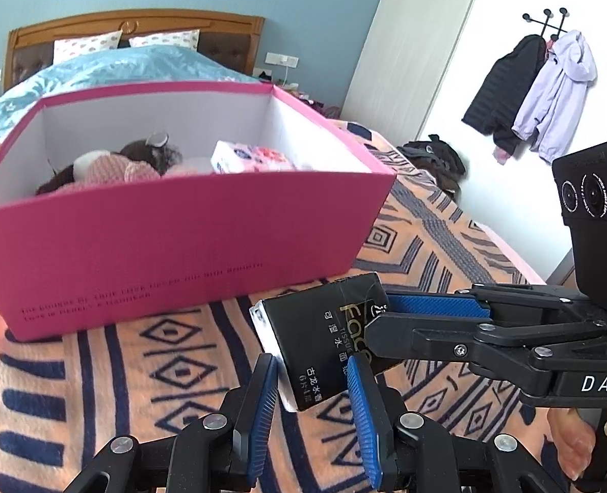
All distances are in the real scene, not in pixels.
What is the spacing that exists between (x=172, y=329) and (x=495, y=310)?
0.20 m

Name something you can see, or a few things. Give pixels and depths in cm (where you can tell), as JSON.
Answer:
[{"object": "plush toy", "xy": [119, 163], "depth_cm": 20.1}, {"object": "pink flowered tissue pack", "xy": [256, 158], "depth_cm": 26.1}, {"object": "wooden headboard", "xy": [134, 29]}, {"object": "pink open box", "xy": [169, 240], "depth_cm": 16.5}, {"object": "black tissue pack", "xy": [320, 336], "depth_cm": 11.6}]

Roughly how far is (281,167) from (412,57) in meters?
1.97

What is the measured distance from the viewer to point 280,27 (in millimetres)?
1669

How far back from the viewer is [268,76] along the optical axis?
186.8cm

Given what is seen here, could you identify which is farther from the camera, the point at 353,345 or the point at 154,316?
the point at 154,316

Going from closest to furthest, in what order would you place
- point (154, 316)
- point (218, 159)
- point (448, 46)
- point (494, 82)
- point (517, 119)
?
1. point (154, 316)
2. point (218, 159)
3. point (517, 119)
4. point (494, 82)
5. point (448, 46)

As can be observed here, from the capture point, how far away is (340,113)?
2264 mm

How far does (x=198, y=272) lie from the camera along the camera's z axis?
194mm

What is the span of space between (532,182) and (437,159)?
0.51 m

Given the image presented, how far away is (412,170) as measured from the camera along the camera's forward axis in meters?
0.56

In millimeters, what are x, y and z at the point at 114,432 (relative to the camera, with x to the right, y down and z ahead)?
(-108, 100, 130)

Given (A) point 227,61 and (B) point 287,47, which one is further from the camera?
(B) point 287,47

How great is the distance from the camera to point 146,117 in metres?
0.31

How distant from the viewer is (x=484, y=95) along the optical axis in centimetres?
130.7

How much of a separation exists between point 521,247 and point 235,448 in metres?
1.63

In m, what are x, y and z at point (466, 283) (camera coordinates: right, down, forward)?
(0.189, 0.040, 0.329)

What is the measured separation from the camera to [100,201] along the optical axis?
5.03 inches
